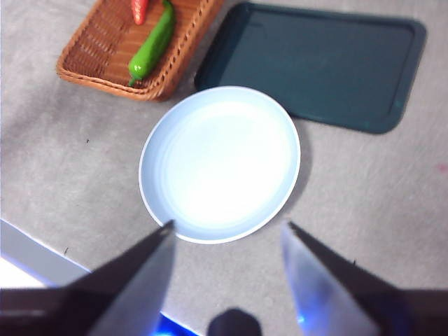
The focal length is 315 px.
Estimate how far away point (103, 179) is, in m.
0.435
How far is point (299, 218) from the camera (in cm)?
34.4
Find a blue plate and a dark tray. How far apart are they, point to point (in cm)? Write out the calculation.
Blue plate: at (220, 164), depth: about 39.4 cm
Dark tray: at (316, 64), depth: about 40.4 cm
Gap in the image plane: about 17.7 cm
Depth gap = 40.4 - 39.4 = 1.0 cm
Straight-line distance = sqrt(gap in the image plane^2 + depth gap^2) = sqrt(17.7^2 + 1.0^2) = 17.7 cm
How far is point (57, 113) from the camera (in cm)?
50.4
